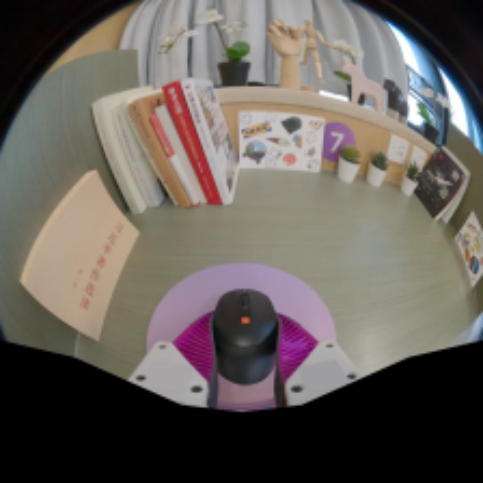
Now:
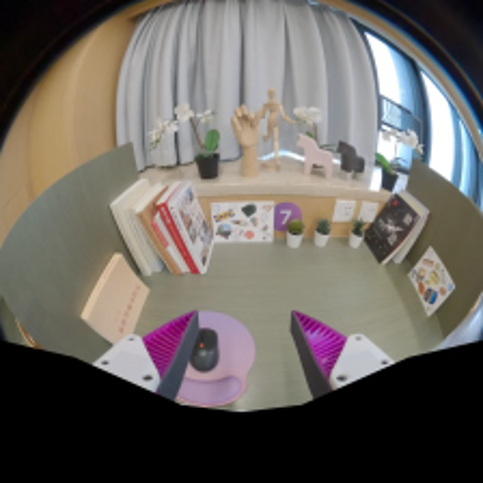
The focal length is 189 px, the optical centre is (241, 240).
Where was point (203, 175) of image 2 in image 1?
[227, 83]
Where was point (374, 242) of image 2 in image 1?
[425, 194]
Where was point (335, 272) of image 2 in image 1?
[400, 218]
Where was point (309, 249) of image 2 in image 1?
[364, 186]
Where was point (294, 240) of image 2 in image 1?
[348, 171]
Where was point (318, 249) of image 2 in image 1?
[373, 188]
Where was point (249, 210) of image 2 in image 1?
[291, 125]
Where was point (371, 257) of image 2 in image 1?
[424, 210]
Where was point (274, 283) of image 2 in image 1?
[339, 221]
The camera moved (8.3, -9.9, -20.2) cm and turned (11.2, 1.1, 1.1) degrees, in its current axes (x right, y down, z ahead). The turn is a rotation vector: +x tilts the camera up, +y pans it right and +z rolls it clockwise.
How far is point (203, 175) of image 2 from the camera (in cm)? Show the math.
In image 1: (227, 83)
Lens distortion: too large to triangulate
Depth: about 62.2 cm
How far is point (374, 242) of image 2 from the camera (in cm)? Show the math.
In image 1: (425, 194)
Lens distortion: too large to triangulate
Depth: about 61.1 cm
